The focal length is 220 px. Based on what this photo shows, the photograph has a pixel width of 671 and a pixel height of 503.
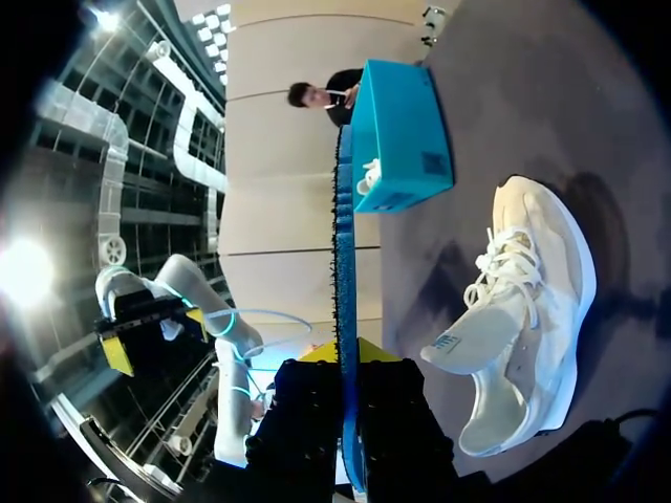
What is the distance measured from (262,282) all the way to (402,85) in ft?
5.675

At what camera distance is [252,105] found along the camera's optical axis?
57.31 inches

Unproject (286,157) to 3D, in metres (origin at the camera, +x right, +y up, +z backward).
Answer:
(-0.547, 0.862, -1.707)

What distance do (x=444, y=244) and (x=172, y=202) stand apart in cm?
656.7

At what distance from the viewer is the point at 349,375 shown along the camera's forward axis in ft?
0.260

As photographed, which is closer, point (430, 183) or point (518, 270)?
point (518, 270)

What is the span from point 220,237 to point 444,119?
5.803 feet

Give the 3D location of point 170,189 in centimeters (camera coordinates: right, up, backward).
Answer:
(-478.2, 182.7, -420.2)

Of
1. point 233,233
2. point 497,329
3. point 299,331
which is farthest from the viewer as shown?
point 299,331

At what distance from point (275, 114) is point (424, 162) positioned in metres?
1.771

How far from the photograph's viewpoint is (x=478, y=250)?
307 mm

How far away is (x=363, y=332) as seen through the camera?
2.062m

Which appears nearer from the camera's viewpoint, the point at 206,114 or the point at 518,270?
the point at 518,270

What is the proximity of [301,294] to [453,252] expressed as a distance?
1.615 meters

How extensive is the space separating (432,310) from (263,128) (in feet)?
6.238

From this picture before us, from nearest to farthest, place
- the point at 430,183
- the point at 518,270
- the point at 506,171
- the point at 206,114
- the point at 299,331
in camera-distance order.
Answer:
the point at 518,270 < the point at 506,171 < the point at 430,183 < the point at 299,331 < the point at 206,114

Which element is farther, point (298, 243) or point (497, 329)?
point (298, 243)

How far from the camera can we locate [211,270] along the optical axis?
633.1 cm

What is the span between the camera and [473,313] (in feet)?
0.493

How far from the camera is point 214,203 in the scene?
5802mm

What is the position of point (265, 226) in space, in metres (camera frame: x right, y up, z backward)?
(-0.674, 0.247, -1.659)

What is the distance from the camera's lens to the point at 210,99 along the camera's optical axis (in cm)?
428.6

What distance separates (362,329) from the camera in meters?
2.068
